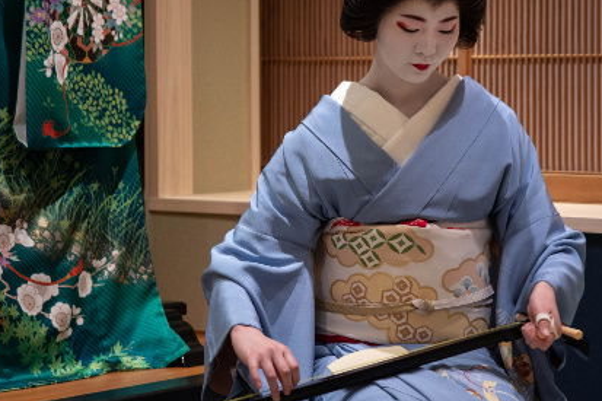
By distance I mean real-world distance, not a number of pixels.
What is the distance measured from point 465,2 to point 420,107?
0.25 meters

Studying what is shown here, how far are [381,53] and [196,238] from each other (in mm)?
1876

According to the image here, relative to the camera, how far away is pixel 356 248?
2875 millimetres

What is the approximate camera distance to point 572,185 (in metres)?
4.67

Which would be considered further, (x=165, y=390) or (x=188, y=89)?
(x=188, y=89)

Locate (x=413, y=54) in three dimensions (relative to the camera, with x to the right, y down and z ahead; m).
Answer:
(0.24, -0.31, 2.86)

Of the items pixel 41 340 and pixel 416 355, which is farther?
pixel 41 340

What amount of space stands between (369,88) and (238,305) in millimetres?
597

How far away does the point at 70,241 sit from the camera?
13.5 ft

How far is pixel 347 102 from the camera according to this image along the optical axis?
297 centimetres

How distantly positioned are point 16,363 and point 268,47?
6.36 feet

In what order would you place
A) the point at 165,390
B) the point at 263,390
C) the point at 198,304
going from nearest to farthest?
the point at 263,390 < the point at 165,390 < the point at 198,304

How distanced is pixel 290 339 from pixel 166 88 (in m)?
2.10

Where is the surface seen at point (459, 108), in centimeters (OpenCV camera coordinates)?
(35, -20, 294)

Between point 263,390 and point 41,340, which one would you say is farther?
point 41,340

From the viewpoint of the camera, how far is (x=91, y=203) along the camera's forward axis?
13.8 feet

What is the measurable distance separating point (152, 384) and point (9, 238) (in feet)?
2.03

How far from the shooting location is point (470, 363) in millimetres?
2839

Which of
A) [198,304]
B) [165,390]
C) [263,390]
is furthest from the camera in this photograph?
[198,304]

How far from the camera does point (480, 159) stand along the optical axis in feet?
9.48

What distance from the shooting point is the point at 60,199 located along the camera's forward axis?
13.5 feet

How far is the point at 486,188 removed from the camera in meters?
2.88

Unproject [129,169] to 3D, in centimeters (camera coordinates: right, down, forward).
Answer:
(-56, -10, 430)
